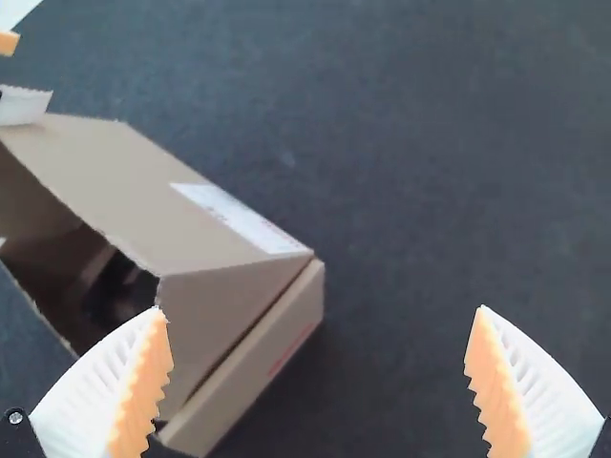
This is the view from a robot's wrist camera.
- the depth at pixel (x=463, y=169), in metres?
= 0.410
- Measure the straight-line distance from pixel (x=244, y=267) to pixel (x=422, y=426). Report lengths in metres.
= 0.177
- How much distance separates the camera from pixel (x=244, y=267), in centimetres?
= 21.2
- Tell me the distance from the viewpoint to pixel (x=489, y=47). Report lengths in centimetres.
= 48.8
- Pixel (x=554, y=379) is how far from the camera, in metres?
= 0.101
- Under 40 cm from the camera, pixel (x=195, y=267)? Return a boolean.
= true
